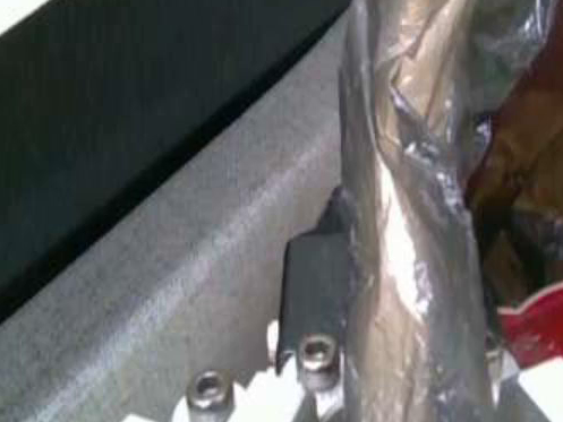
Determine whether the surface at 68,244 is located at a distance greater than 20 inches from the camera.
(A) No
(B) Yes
A

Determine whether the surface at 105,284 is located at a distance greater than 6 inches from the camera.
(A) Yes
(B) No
A

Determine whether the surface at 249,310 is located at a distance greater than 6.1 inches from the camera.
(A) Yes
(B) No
A

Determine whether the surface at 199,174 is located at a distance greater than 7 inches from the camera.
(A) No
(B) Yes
B

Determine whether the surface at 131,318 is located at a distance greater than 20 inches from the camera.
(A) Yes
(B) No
B

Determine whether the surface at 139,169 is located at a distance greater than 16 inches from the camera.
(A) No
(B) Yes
A

